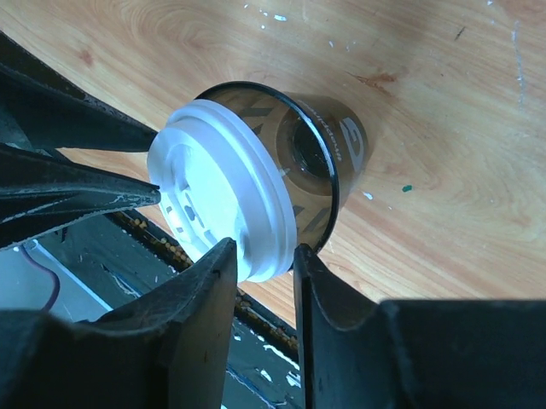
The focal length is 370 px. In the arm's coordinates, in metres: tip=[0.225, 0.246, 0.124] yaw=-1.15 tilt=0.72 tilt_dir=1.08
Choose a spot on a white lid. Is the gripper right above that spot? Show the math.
White lid: at (211, 164)
Where the gripper would land: (264, 246)
Offset right in the image: about -0.018 m
Offset up in the image: about 0.034 m
Image right, in the arm's axes = (cos(yaw), sin(yaw)) = (cos(-1.15), sin(-1.15)) = (0.408, -0.913)
Image up, in the arm's axes = (-sin(yaw), cos(yaw)) = (0.913, 0.408)
Move = offset right * image right + offset up * image up = -0.018 * (0.408, -0.913) + 0.034 * (0.913, 0.408) = (0.024, 0.030) m
New position = tip + move = (0.225, 0.246) + (0.024, 0.030) = (0.249, 0.276) m
Length of the move = sqrt(0.024^2 + 0.030^2) = 0.038 m
Lined up (within 0.02 m)? 0.038 >= 0.02, so no
